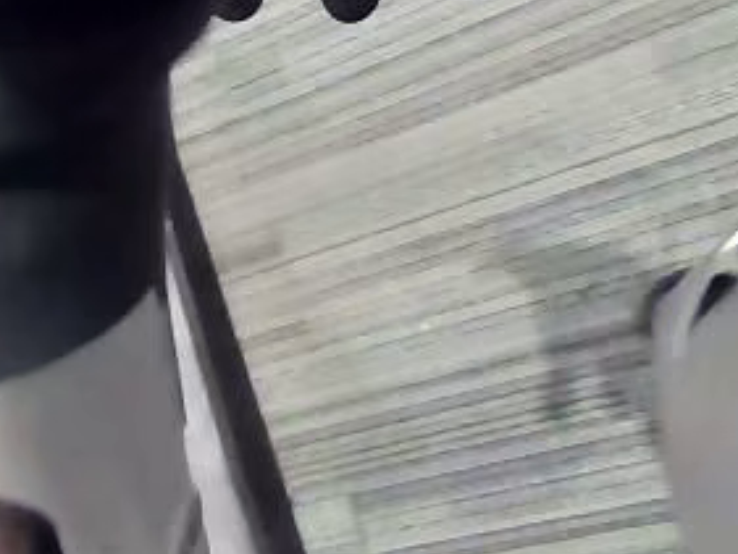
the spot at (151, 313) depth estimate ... 6.3 centimetres
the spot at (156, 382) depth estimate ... 6.6 centimetres
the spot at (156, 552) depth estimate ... 7.4 centimetres
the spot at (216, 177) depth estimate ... 72.8 centimetres
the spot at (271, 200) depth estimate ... 70.9 centimetres
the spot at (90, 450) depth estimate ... 6.2 centimetres
